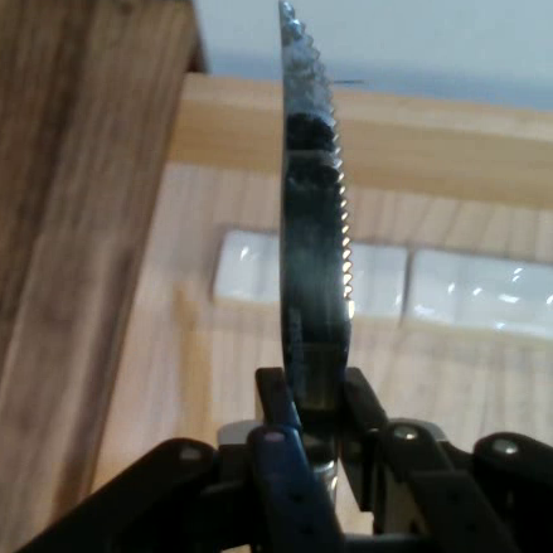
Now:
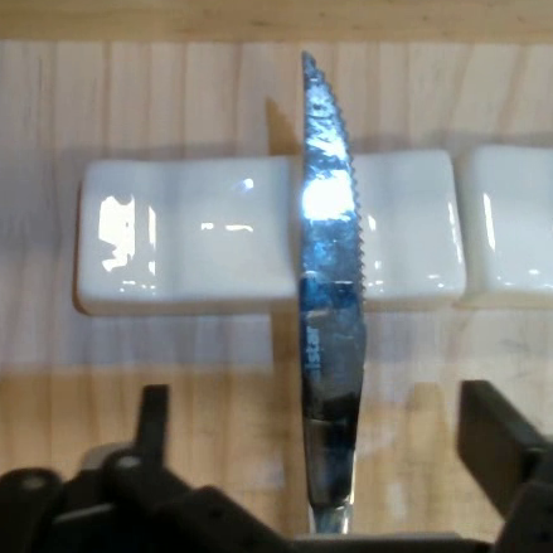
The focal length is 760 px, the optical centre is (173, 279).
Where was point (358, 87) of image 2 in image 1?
[370, 211]
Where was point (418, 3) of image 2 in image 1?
[400, 175]
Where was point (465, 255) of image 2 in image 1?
[404, 300]
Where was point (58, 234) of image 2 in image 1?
[207, 264]
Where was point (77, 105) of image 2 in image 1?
[226, 202]
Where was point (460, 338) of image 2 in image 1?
[402, 344]
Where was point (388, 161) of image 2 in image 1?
[374, 250]
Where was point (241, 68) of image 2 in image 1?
hidden
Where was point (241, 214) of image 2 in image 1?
hidden
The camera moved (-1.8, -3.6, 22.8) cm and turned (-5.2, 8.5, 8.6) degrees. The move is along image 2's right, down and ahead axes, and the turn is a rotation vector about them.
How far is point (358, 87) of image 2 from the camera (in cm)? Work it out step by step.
In image 1: (370, 211)
Lens distortion: small
Without the rotation = (370, 211) rotated by (5.2, -8.5, -8.6) degrees = (238, 123)
Shift in x = 238 − 358 = -120 px
Pixels from centre = 238 − 173 = 65 px
Depth = (focal length × move right − pixels from centre × move ahead) ÷ shift = (760 × (-1.8) − 65 × 22.8) ÷ (-120) = (-1368 − 1482) ÷ (-120) = -2850 ÷ (-120) = 23.8 cm
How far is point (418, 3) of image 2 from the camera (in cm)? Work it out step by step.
In image 1: (400, 175)
Lens distortion: small
Without the rotation = (400, 175) rotated by (5.2, -8.5, -8.6) degrees = (262, 84)
Shift in x = 262 − 418 = -156 px
Pixels from centre = 262 − 173 = 89 px
Depth = (focal length × move right − pixels from centre × move ahead) ÷ shift = (760 × (-1.8) − 89 × 22.8) ÷ (-156) = (-1368 − 2029.2) ÷ (-156) = -3397.2 ÷ (-156) = 21.8 cm
